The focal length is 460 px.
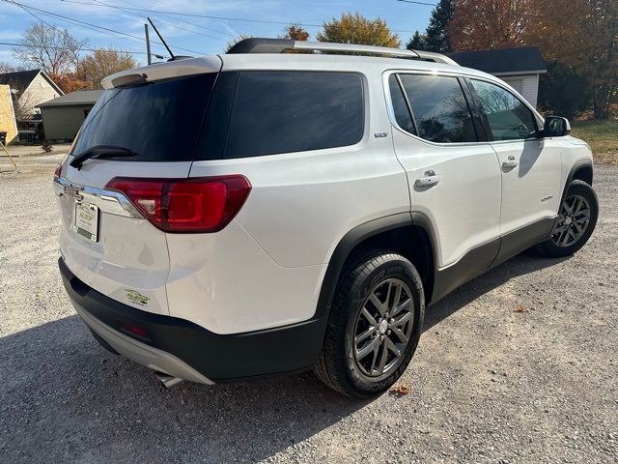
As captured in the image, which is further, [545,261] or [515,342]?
[545,261]

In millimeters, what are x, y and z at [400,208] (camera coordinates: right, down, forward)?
(513, -133, 2582)

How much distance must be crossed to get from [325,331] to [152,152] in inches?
47.6

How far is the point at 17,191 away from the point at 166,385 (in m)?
10.6

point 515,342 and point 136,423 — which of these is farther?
point 515,342

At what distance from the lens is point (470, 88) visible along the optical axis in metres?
3.45

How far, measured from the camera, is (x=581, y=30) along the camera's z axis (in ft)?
91.4

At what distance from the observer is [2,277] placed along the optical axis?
4781mm

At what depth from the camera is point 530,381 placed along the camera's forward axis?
278cm

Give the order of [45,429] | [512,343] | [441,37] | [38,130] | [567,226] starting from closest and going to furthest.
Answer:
[45,429], [512,343], [567,226], [38,130], [441,37]

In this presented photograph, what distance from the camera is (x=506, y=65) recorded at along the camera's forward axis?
28703 millimetres

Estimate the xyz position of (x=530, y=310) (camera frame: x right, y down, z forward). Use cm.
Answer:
(178, 63, 369)

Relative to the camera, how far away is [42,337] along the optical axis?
3508 millimetres

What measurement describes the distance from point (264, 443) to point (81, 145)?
2036 mm

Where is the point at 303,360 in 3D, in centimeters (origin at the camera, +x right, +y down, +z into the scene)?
(-3, 63, 228)

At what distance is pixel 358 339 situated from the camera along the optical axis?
251 centimetres

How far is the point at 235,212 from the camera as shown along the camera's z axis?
1.96 meters

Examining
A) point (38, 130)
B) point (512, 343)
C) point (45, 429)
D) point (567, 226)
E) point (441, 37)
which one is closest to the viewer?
point (45, 429)

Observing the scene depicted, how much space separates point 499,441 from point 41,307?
3.76 m

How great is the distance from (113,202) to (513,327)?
2.89 m

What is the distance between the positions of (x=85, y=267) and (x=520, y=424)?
97.0 inches

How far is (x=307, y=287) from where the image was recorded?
220 centimetres

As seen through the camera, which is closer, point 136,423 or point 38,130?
point 136,423
